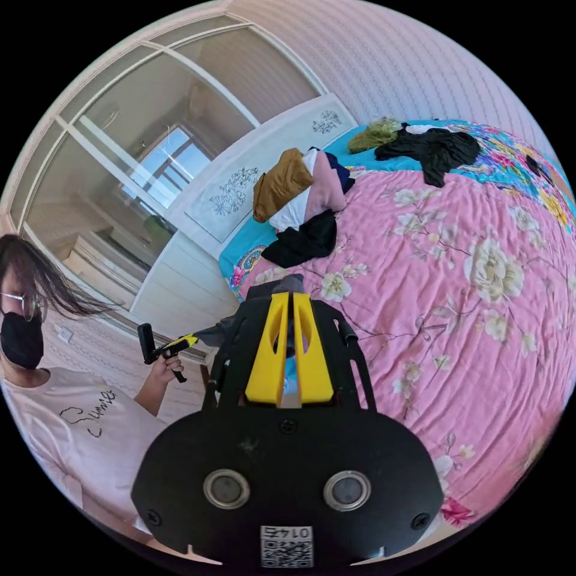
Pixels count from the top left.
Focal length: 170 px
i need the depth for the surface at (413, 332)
276 mm
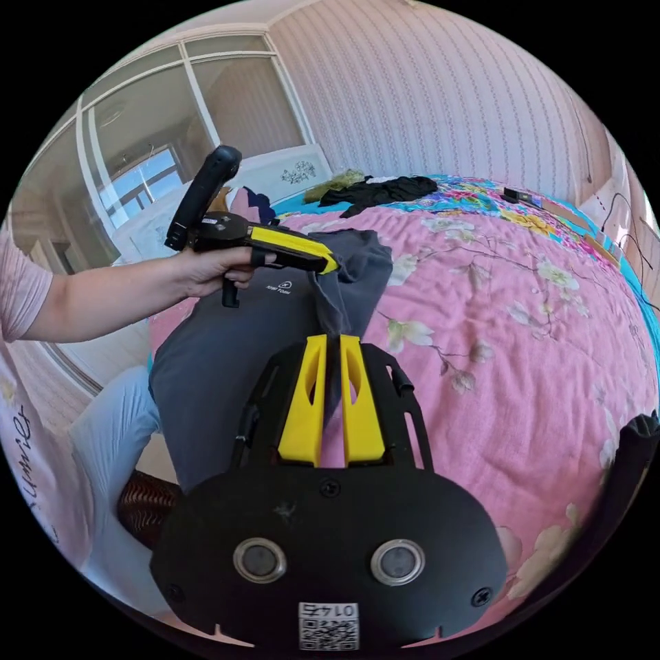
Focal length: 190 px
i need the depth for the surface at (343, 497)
41 mm
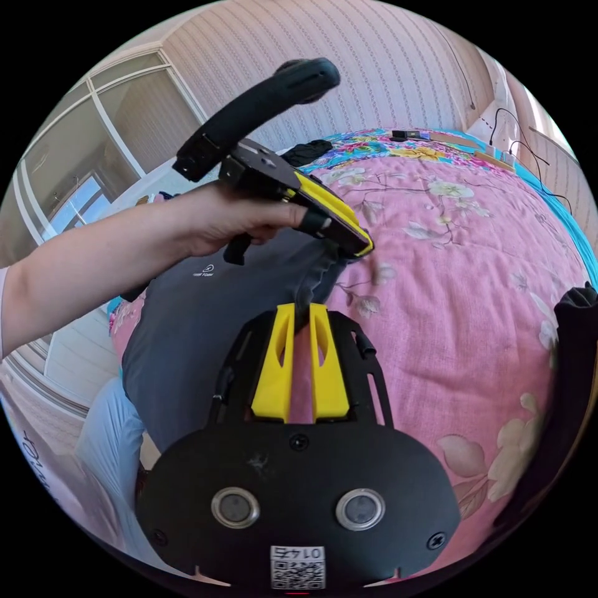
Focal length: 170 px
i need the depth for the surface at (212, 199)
103 mm
